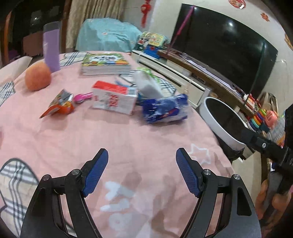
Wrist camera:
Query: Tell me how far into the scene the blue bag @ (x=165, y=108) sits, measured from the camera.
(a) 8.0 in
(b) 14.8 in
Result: a
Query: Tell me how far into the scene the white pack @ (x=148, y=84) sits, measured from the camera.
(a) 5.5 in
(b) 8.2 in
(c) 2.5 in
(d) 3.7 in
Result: b
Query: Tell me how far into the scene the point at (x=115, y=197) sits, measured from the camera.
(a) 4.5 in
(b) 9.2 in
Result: a
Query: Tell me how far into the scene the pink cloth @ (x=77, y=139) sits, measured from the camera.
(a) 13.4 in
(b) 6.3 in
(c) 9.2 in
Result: b
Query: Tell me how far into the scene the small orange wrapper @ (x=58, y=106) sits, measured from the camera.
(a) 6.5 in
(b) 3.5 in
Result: a
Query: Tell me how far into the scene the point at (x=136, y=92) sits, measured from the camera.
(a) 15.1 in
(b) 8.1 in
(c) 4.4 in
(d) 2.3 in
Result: b
